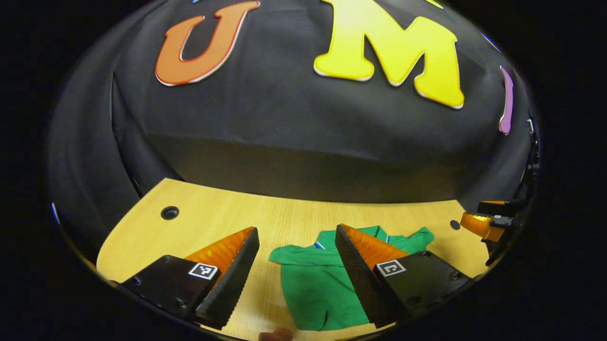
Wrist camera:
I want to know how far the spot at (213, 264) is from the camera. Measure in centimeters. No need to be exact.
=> approx. 8 centimeters
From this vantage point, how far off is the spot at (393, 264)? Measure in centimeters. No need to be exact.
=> approx. 7 centimeters
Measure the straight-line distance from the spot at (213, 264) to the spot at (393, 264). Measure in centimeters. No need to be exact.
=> approx. 13 centimeters
